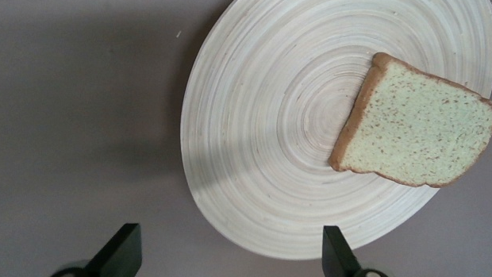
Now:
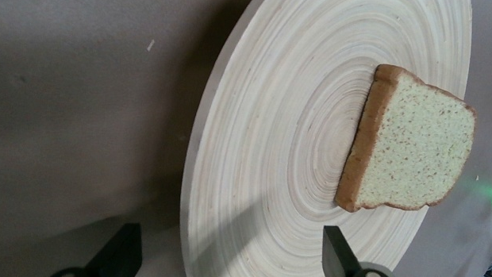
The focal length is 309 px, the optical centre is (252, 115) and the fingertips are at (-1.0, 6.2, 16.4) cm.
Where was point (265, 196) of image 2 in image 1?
[254, 141]
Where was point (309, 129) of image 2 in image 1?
[298, 99]
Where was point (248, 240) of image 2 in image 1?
[238, 167]
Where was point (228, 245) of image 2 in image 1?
[217, 165]
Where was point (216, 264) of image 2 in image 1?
[206, 173]
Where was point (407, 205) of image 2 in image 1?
[401, 180]
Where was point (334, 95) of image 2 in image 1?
[324, 75]
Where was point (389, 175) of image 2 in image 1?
[378, 148]
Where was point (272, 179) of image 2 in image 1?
[261, 131]
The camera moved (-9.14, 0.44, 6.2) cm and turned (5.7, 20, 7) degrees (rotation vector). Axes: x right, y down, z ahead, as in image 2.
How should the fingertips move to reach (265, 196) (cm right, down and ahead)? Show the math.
Match in image 1: (254, 141)
Lens distortion: small
With the camera's turn undone = (254, 141) rotated by (-5.7, -20, -7) degrees = (147, 182)
Shift in x = 147 - 265 = -118 px
Pixels from centre = 147 - 252 = -105 px
Depth = (focal length × move right - pixels from centre × move ahead) / shift = (309 × (-9.14) - (-105) × 6.2) / (-118) = (-2824.26 - (-651)) / (-118) = -2173.26 / (-118) = 18.4 cm
Right of the camera = (x - centre x) × depth / focal length = (265 - 252) × 18.4 / 309 = 0.8 cm
Down from the camera = (y - centre y) × depth / focal length = (196 - 115) × 18.4 / 309 = 4.8 cm
Offset = (right, down, depth) - fingertips = (0.8, 4.8, 18.4) - (-1.0, 6.2, 16.4) = (1.8, -1.4, 2.0) cm
Between the fingers? no
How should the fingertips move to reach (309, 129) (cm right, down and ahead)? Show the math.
Match in image 1: (298, 99)
Lens distortion: small
With the camera's turn undone = (298, 99) rotated by (-5.7, -20, -7) degrees = (189, 131)
Shift in x = 189 - 309 = -120 px
Pixels from centre = 189 - 252 = -63 px
Depth = (focal length × move right - pixels from centre × move ahead) / shift = (309 × (-9.14) - (-63) × 6.2) / (-120) = (-2824.26 - (-390.6)) / (-120) = -2433.66 / (-120) = 20.3 cm
Right of the camera = (x - centre x) × depth / focal length = (309 - 252) × 20.3 / 309 = 3.7 cm
Down from the camera = (y - centre y) × depth / focal length = (129 - 115) × 20.3 / 309 = 0.9 cm
Offset = (right, down, depth) - fingertips = (3.7, 0.9, 20.3) - (-1.0, 6.2, 16.4) = (4.7, -5.3, 3.9) cm
Between the fingers? no
